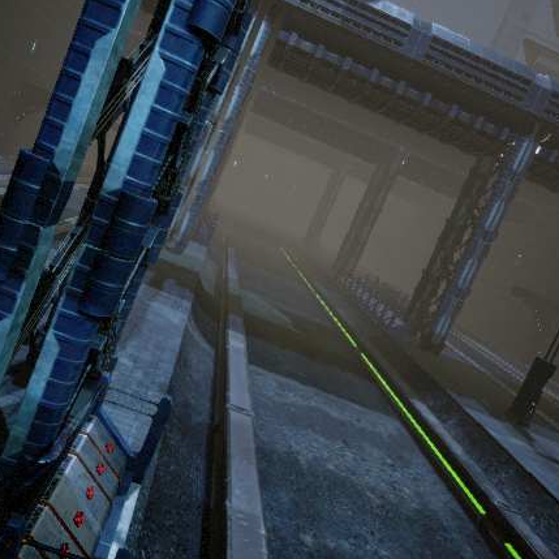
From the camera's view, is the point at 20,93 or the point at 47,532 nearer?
the point at 47,532

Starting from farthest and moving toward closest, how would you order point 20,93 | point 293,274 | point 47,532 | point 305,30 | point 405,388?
point 293,274, point 20,93, point 305,30, point 405,388, point 47,532

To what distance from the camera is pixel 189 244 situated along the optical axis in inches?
895

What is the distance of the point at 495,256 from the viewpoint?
39882mm

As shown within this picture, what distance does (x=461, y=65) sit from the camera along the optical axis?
18.0 m

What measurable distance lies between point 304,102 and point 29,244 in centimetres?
3134

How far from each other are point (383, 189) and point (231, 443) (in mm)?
30365

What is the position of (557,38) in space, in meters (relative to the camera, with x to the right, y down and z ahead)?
(28.91, -25.44, 43.45)

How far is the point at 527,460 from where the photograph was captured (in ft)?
44.0

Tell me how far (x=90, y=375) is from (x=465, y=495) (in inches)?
388

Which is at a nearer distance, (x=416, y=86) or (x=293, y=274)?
(x=416, y=86)

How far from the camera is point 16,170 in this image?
3.74m

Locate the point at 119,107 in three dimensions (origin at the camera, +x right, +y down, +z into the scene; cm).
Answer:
(-214, -229, 513)

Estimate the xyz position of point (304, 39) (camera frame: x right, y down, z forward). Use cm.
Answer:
(110, -1085, 1773)

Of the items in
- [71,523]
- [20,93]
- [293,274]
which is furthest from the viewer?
[293,274]

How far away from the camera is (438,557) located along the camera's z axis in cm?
930

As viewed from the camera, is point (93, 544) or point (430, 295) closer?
point (93, 544)

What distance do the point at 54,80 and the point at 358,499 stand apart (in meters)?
32.2

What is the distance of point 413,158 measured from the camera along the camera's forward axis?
112 ft

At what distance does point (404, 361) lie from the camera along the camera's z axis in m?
19.7

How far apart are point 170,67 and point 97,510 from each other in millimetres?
4665

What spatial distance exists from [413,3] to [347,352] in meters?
39.1

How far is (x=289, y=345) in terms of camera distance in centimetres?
1743
